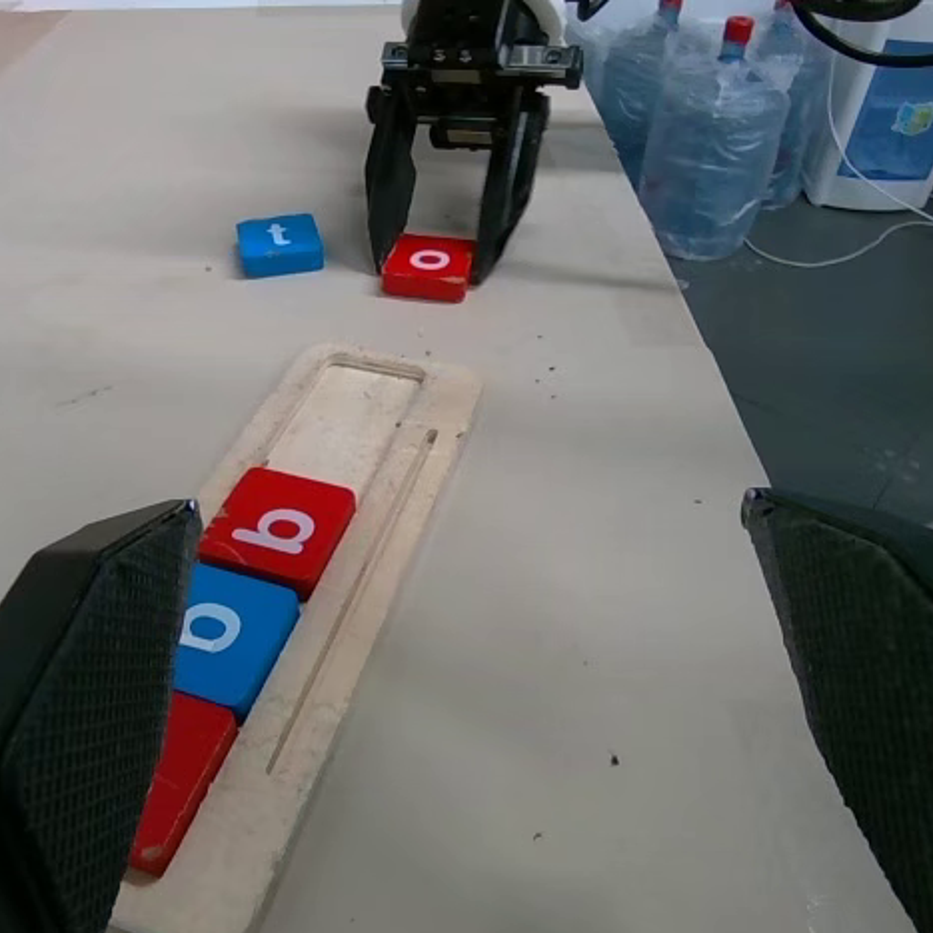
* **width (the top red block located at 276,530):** 0.028 meters.
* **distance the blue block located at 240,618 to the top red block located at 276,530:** 0.024 meters.
